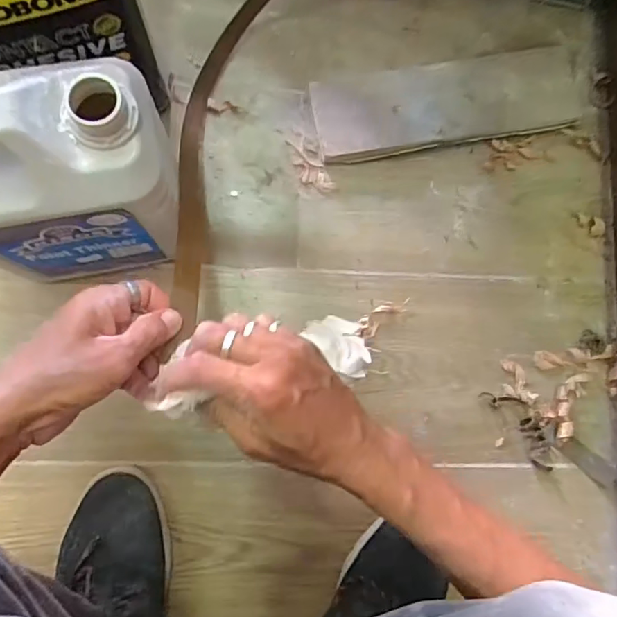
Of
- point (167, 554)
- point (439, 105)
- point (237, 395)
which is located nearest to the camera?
point (237, 395)

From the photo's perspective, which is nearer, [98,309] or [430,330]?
[98,309]

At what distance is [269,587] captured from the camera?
51.7 centimetres

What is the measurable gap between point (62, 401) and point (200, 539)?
11.27 inches

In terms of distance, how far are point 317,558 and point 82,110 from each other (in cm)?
44.7

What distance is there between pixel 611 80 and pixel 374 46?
0.263 meters

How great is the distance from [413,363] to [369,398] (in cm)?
6.1

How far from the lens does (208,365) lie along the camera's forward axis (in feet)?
1.000

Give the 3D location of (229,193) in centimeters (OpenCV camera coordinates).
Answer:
(-8.5, -12.2, 56.1)

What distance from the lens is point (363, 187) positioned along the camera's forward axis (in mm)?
557

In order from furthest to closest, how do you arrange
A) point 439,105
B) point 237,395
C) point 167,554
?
1. point 439,105
2. point 167,554
3. point 237,395

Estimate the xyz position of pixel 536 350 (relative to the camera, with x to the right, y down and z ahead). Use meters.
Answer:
(0.245, 0.045, 0.565)

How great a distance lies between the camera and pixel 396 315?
560 millimetres

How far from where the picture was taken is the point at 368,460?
0.322 meters

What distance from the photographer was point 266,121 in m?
0.590

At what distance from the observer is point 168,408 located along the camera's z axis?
0.316 m

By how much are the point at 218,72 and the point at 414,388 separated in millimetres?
396

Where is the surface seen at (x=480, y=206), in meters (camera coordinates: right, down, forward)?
(0.190, -0.112, 0.582)

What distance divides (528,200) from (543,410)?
0.756 ft

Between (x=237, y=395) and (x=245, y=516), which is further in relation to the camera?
(x=245, y=516)

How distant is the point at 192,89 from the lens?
55.9 centimetres

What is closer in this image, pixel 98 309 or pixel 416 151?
pixel 98 309

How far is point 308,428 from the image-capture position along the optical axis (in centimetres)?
31.1
